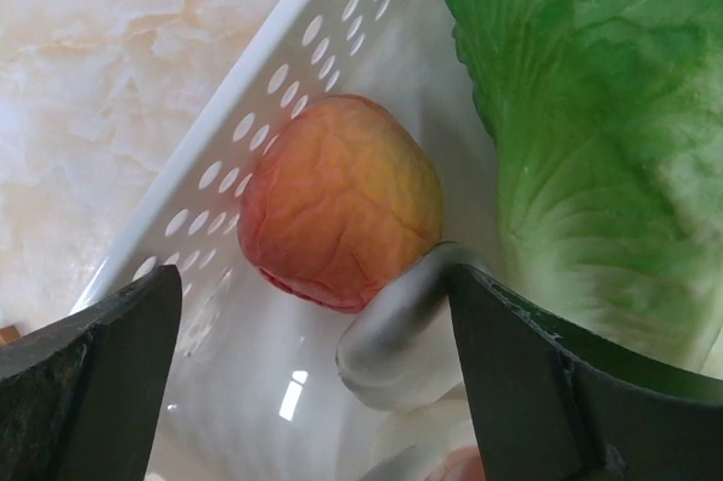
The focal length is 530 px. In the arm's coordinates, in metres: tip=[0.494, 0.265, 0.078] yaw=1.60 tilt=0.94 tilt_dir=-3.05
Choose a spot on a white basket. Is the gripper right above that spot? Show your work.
White basket: at (265, 429)
Going straight down, the gripper lands at: (314, 275)
Offset right in the image ~ -0.025 m
Offset up in the image ~ -0.062 m
Image right, in the arm's axes = (cos(yaw), sin(yaw)) = (cos(1.60), sin(1.60)) = (-0.029, 1.000)
Image up, in the arm's axes = (-sin(yaw), cos(yaw)) = (-1.000, -0.029)
Move = offset right * image right + offset up * image up = -0.025 * (-0.029, 1.000) + (-0.062) * (-1.000, -0.029) = (0.063, -0.023) m
Target = tip + move = (0.494, 0.265) + (0.063, -0.023) = (0.557, 0.242) m
Length of the move = sqrt(0.063**2 + (-0.023)**2) = 0.067 m
Lined up (within 0.02 m)? 0.067 >= 0.02, so no
